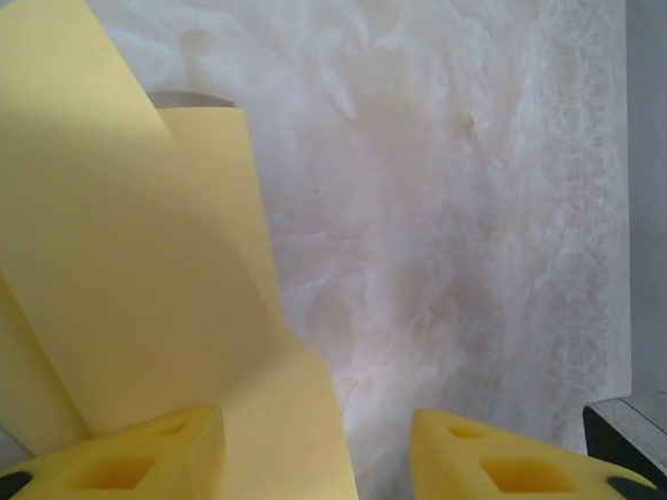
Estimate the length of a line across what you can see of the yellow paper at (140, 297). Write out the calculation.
True size ≈ 3.7 cm
Edge pixels: (50, 357), (230, 238)
Size in pixels = √((230 − 50)² + (357 − 238)²) = 216 px
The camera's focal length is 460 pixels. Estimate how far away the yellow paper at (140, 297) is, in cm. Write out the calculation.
Distance from the camera = focal length × true size ÷ size in pixels = 460 × 3.7 ÷ 216 = 7.9 cm
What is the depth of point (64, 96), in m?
0.073
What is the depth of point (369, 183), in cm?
14.4
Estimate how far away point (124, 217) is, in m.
0.078
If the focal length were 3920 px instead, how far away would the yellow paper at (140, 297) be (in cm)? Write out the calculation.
Distance from the camera = focal length × true size ÷ size in pixels = 3920 × 3.7 ÷ 216 = 67.1 cm
